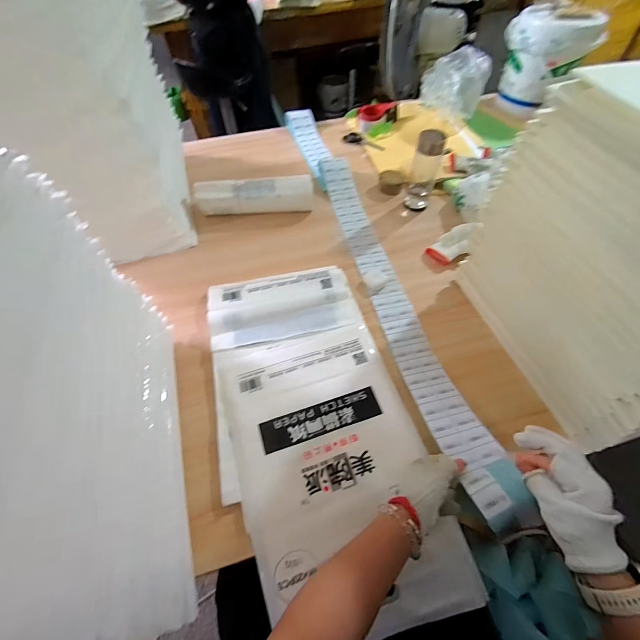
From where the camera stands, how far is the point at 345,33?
211.2 cm

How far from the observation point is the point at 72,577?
0.240m

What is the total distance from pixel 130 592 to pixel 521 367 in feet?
2.199

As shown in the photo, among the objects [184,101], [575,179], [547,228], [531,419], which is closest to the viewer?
[575,179]

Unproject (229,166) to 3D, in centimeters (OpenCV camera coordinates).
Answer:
(-31.4, -53.2, 112.1)

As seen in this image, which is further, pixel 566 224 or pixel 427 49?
pixel 427 49

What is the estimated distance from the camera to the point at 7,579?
0.629 ft

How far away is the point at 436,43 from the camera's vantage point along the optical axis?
1.116 m

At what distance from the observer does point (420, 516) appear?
40.0 centimetres

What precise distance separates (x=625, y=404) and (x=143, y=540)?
62.1 centimetres

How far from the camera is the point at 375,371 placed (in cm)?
59.1

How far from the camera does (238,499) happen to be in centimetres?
49.0

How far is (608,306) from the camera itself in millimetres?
408

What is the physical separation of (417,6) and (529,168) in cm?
104.6

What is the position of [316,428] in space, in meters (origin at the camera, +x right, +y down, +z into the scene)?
(-0.006, 0.181, 0.539)

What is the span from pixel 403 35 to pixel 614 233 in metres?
1.161

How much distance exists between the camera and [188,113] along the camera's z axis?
223.4cm

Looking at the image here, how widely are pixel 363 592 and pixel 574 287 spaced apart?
46.9 centimetres

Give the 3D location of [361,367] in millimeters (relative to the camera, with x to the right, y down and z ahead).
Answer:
(76, 88, 593)

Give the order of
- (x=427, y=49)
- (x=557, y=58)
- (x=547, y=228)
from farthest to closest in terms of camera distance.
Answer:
(x=427, y=49)
(x=557, y=58)
(x=547, y=228)

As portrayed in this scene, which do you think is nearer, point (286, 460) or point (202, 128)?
point (286, 460)

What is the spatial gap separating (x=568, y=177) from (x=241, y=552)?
0.672 m

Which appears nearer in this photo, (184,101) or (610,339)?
(610,339)
